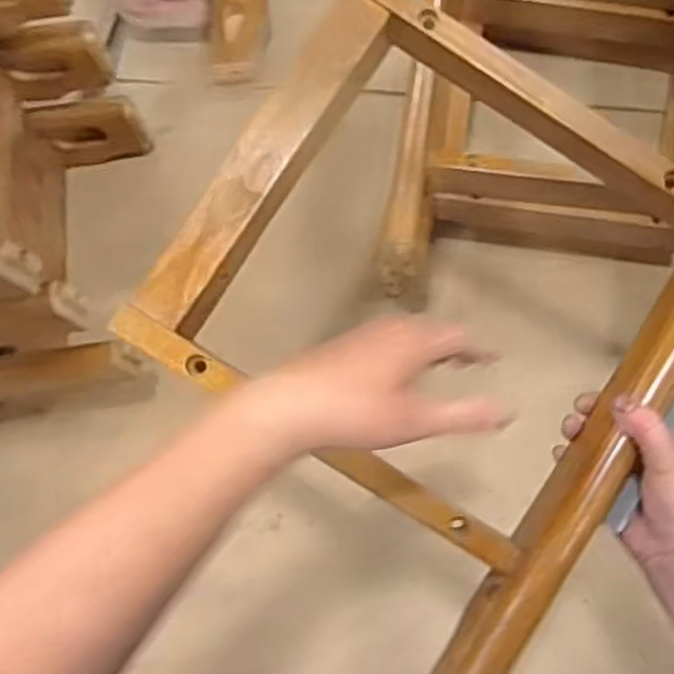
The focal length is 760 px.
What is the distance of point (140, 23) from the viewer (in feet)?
3.430

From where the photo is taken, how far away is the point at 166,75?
1030mm

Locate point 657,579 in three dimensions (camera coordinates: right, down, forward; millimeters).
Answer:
(198, 151, 425)

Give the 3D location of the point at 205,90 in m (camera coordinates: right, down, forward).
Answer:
(-0.141, -0.289, 1.006)

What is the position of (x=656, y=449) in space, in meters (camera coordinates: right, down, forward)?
(0.189, 0.067, 0.414)

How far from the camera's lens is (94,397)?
35.72 inches

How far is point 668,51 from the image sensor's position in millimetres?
875

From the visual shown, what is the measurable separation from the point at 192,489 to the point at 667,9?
800 mm

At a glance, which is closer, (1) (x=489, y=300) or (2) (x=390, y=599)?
(2) (x=390, y=599)

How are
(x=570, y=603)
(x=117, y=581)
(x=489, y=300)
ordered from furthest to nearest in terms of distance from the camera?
(x=489, y=300) > (x=570, y=603) > (x=117, y=581)

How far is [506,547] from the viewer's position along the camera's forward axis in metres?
0.461

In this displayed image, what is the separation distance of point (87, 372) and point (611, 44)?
0.695 m

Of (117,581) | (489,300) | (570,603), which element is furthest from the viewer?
(489,300)

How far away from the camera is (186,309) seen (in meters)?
0.508

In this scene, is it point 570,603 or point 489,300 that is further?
point 489,300

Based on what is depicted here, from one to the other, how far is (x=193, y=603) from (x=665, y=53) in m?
0.812

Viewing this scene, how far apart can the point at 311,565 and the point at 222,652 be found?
0.119 m

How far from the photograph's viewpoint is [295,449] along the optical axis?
37.7cm

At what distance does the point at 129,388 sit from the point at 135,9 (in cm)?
47.4

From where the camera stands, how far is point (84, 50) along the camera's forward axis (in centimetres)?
86.9

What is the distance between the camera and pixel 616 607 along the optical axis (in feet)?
2.247

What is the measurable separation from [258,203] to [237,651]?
467mm
